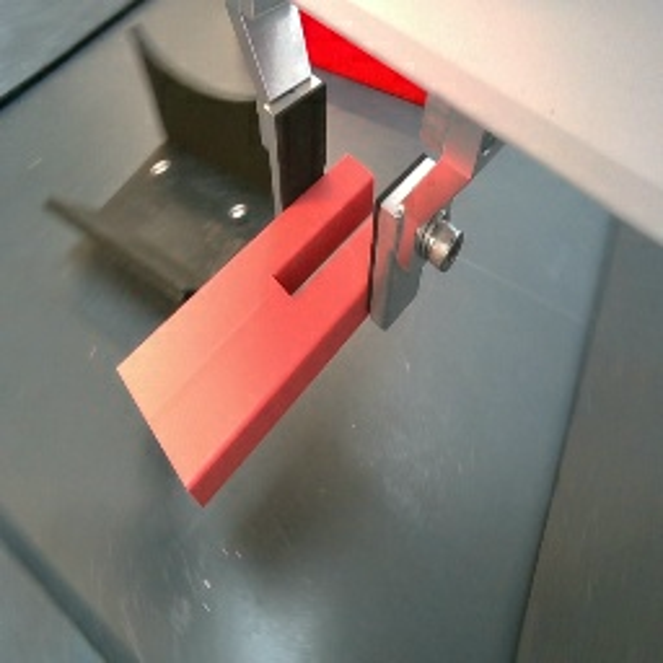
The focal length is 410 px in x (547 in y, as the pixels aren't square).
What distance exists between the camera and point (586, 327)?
249mm

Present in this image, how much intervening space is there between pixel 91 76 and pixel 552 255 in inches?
16.74

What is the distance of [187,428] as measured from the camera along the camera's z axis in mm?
119

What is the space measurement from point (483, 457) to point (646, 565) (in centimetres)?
7.5

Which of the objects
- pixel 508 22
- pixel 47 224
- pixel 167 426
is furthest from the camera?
pixel 47 224

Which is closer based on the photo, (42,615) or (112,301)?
(42,615)

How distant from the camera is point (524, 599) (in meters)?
0.187

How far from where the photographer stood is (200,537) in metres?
0.203

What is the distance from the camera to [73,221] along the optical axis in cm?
25.3

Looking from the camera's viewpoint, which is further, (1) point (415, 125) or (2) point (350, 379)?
(1) point (415, 125)

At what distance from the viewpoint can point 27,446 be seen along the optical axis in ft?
0.746

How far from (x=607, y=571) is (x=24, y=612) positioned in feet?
0.811

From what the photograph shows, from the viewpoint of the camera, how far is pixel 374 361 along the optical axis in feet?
0.799

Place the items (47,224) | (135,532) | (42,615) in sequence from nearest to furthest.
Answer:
(42,615) < (135,532) < (47,224)

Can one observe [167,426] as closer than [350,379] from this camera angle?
Yes

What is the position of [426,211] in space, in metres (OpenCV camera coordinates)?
(0.029, -0.026, 0.114)

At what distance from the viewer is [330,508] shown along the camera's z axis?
0.207 metres

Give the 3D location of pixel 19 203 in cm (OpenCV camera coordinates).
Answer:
(-23.9, -7.6, 31.4)

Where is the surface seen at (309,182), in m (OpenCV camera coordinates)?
(-0.006, -0.044, 0.158)

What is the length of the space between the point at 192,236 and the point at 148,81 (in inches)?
3.81

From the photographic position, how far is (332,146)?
1.088ft

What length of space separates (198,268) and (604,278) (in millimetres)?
265

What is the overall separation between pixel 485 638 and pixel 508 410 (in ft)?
0.296
